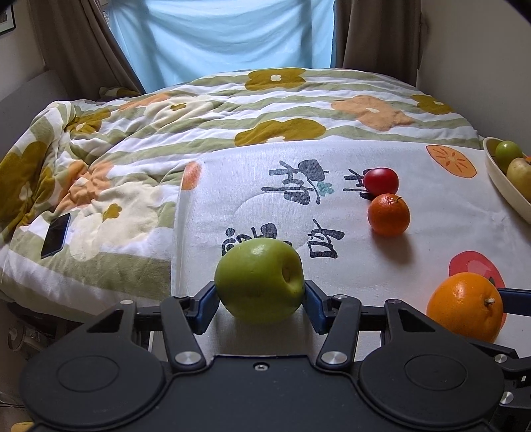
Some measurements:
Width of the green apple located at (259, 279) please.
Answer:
About 0.047 metres, judging by the image.
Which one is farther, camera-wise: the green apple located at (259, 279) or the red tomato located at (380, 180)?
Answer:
The red tomato, I'd say.
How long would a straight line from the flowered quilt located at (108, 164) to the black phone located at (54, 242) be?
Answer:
The distance is about 0.316 metres.
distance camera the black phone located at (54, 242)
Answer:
I'd estimate 0.450 metres.
